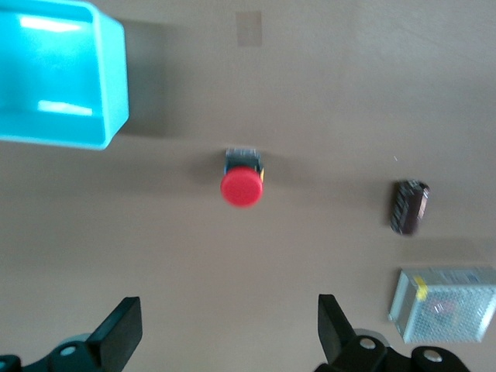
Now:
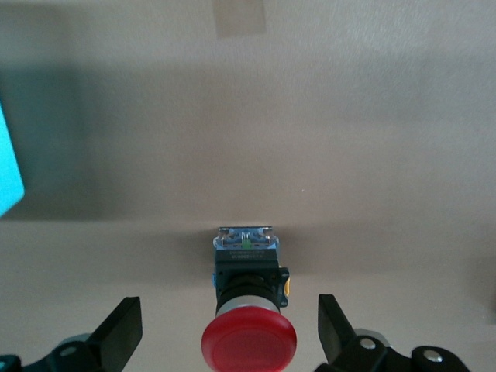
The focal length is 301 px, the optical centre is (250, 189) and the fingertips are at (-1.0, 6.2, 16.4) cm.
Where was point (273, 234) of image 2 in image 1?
[257, 152]
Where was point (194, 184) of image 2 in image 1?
[218, 121]
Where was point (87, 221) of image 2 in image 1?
[157, 138]
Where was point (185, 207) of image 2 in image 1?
[212, 134]
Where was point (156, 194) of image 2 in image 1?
[196, 125]
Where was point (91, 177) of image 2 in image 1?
[163, 113]
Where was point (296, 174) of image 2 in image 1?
[272, 121]
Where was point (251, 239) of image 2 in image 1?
[245, 154]
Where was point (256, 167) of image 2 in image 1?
[252, 114]
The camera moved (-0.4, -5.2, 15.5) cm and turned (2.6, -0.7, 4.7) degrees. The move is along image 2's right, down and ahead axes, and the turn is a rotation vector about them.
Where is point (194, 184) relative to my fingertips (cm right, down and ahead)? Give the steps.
Match in image 1: (218, 121)
Lens distortion: small
Without the rotation = (218, 121) rotated by (-2.6, 0.7, -4.7) degrees = (217, 138)
Disparity in y = 138 - 184 = -46 px
Pixels from centre = 138 - 189 = -51 px
Depth = (focal length × move down - pixels from centre × move ahead) / disparity = (301 × (-5.2) - (-51) × 15.5) / (-46) = (-1565.2 - (-790.5)) / (-46) = -774.7 / (-46) = 16.8 cm
Right of the camera = (x - centre x) × depth / focal length = (194 - 250) × 16.8 / 301 = -3.1 cm
Down from the camera = (y - centre y) × depth / focal length = (184 - 189) × 16.8 / 301 = -0.3 cm
Offset = (right, down, depth) - fingertips = (-3.1, -0.3, 16.8) - (-1.0, 6.2, 16.4) = (-2.1, -6.5, 0.4) cm
Would closing now pinch that exact spot? no
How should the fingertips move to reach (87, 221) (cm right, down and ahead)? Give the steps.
Match in image 1: (157, 138)
Lens distortion: small
Without the rotation = (157, 138) rotated by (-2.6, 0.7, -4.7) degrees = (158, 160)
Disparity in x = 158 - 87 = 71 px
Pixels from centre = 158 - 250 = -92 px
Depth = (focal length × move right - pixels from centre × move ahead) / disparity = (301 × (-0.4) - (-92) × 15.5) / 71 = (-120.4 - (-1426)) / 71 = 1305.6 / 71 = 18.4 cm
Right of the camera = (x - centre x) × depth / focal length = (87 - 250) × 18.4 / 301 = -10.0 cm
Down from the camera = (y - centre y) × depth / focal length = (221 - 189) × 18.4 / 301 = 2.0 cm
Offset = (right, down, depth) - fingertips = (-10.0, 2.0, 18.4) - (-1.0, 6.2, 16.4) = (-9.0, -4.2, 2.0) cm
Would closing now pinch that exact spot? no
